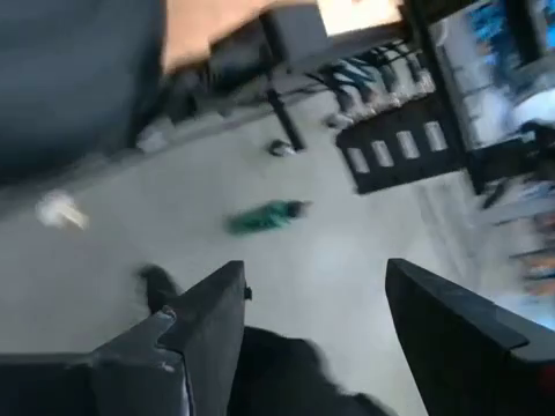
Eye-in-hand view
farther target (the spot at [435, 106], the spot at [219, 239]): The spot at [219, 239].
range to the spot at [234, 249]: 1.225m.
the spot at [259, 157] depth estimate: 1.415m.
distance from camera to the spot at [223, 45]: 0.176m.
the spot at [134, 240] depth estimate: 0.966m.
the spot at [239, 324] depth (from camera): 0.098m.
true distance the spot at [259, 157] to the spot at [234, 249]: 0.382m.
